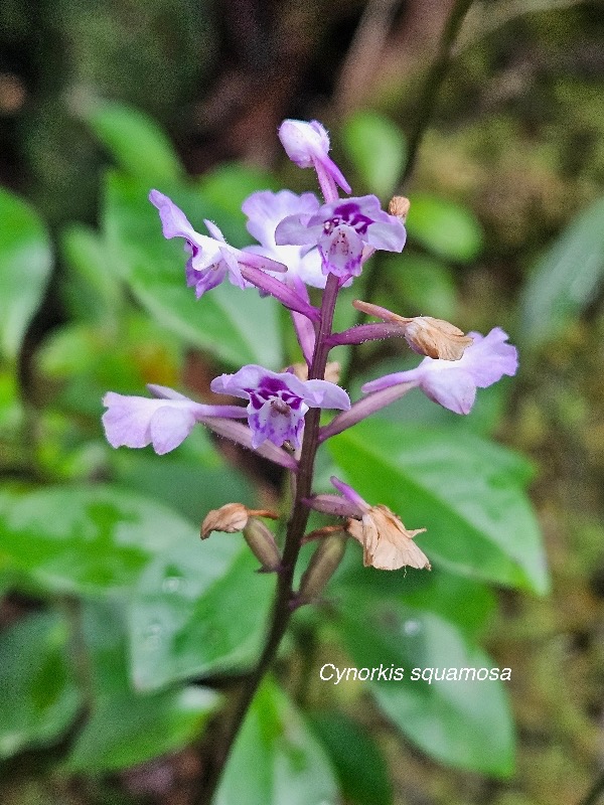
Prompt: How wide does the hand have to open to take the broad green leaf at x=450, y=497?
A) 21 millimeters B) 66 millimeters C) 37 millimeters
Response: A)

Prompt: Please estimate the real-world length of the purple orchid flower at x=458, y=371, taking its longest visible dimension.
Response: 21 millimeters

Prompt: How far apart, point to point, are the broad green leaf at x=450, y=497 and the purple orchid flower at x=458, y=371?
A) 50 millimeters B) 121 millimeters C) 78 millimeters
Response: A)

